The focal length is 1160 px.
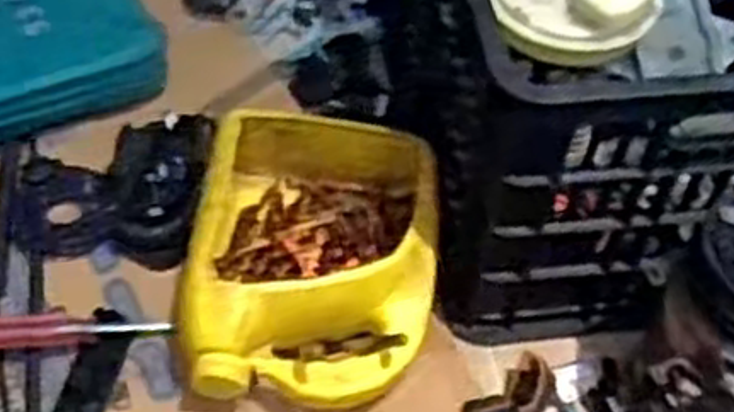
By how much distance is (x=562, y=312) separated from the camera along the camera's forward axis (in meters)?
0.917

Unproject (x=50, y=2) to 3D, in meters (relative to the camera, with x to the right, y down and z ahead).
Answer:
(-0.290, -0.187, 1.048)

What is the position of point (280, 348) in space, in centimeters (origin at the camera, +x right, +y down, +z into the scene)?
(-6.2, 10.2, 83.1)

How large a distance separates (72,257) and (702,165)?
48.6 cm

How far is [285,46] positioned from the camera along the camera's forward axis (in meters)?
1.132

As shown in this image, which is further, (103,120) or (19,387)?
(103,120)

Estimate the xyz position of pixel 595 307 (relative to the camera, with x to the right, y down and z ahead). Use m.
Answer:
(0.178, 0.079, 0.922)

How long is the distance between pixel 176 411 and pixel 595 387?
0.318 meters

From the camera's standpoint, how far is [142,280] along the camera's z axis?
0.919 metres

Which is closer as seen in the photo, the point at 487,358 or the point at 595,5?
the point at 595,5

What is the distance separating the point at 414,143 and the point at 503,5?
13.6 cm

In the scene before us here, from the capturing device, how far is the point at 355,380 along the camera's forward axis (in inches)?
32.09

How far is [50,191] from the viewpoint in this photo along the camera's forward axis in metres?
0.976

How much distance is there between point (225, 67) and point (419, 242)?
32.3 centimetres

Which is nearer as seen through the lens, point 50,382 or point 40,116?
point 50,382

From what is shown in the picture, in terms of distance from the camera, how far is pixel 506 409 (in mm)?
853

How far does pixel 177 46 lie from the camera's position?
1068 millimetres

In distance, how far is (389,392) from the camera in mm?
844

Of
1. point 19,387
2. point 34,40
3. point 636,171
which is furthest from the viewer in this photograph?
point 34,40

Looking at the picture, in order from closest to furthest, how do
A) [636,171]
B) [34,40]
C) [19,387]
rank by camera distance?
[636,171] < [19,387] < [34,40]

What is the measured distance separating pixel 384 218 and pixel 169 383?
220 mm

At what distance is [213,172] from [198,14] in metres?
0.282

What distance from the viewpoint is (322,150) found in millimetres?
922
